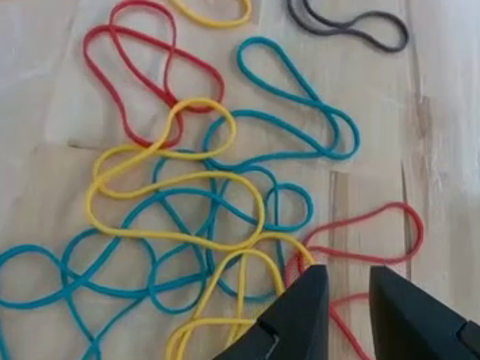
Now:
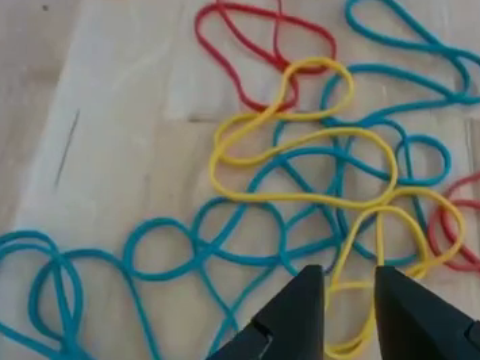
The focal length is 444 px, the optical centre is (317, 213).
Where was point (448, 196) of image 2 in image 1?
[305, 243]
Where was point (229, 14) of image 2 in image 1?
[120, 39]
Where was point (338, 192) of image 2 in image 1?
[210, 233]
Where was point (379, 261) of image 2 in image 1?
[239, 298]
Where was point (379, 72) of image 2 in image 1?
[261, 119]
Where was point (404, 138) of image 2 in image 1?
[275, 185]
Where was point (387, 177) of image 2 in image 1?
[255, 222]
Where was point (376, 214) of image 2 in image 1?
[241, 255]
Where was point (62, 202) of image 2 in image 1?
out of view
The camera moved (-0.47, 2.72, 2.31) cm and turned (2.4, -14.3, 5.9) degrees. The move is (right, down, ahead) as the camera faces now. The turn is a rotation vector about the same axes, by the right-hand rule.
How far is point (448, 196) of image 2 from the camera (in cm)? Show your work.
Match in image 1: (305, 243)
Lens distortion: small
With the camera's turn undone = (305, 243) rotated by (-2.4, 14.3, -5.9) degrees = (422, 258)
Parallax in y = 258 − 196 = 62 px
Pixels from centre = 258 − 213 = 45 px
Depth = (focal length × move down − pixels from centre × move ahead) / parallax = (444 × 2.72 − 45 × 2.31) / 62 = (1207.68 − 103.95) / 62 = 1103.73 / 62 = 17.8 cm
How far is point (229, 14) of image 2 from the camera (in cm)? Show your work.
Match in image 1: (120, 39)
Lens distortion: small
With the camera's turn undone = (120, 39) rotated by (-2.4, 14.3, -5.9) degrees = (229, 86)
Parallax in y = 86 − 14 = 72 px
Pixels from centre = 86 − 213 = -127 px
Depth = (focal length × move down − pixels from centre × move ahead) / parallax = (444 × 2.72 − (-127) × 2.31) / 72 = (1207.68 − (-293.37)) / 72 = 1501.05 / 72 = 20.8 cm
